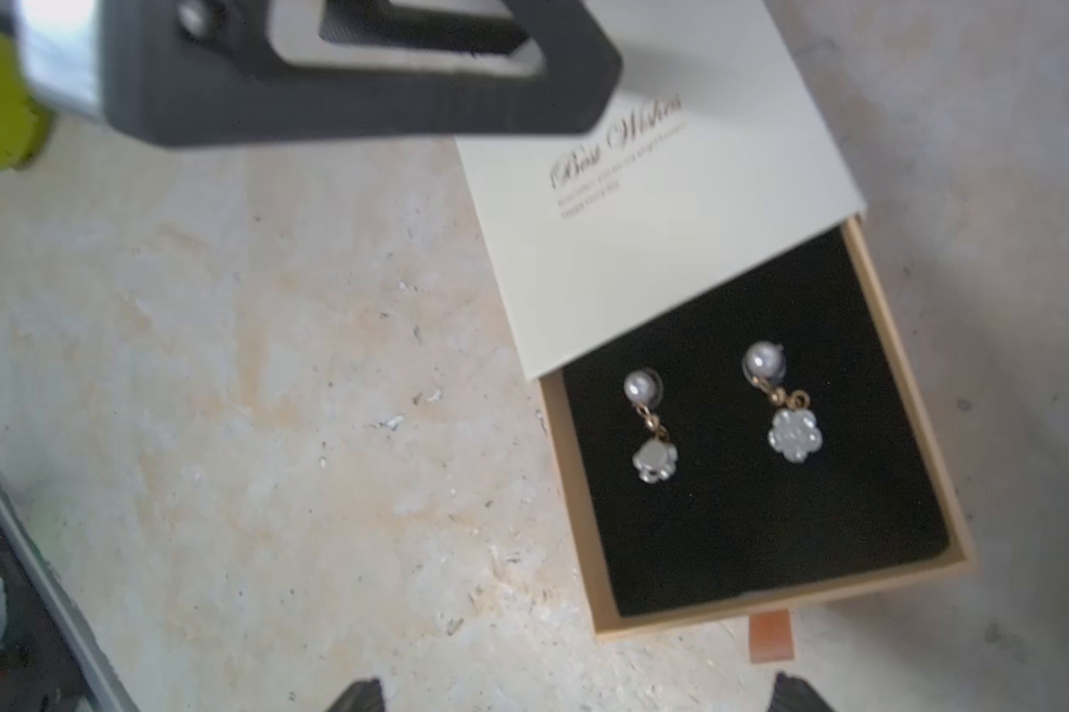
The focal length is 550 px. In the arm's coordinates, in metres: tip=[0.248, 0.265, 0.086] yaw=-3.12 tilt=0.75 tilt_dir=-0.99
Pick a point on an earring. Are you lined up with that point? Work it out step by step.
Earring: pixel (795, 438)
Going straight down, the gripper lands at: (672, 623)
Error right in the image: about 0.031 m
Error up in the image: about 0.042 m
Image right, in the arm's axes = (cos(yaw), sin(yaw)) = (cos(-3.12), sin(-3.12)) = (-1.000, -0.022)
Image up, in the arm's axes = (-sin(yaw), cos(yaw)) = (0.022, -1.000)
Move = error right * image right + error up * image up = 0.031 * (-1.000, -0.022) + 0.042 * (0.022, -1.000) = (-0.030, -0.043) m
Goal = tip + move = (0.248, 0.265) + (-0.030, -0.043) = (0.218, 0.222) m
Distance to move = sqrt((-0.030)^2 + (-0.043)^2) = 0.052 m
Lined up (within 0.02 m)? 0.052 >= 0.02, so no
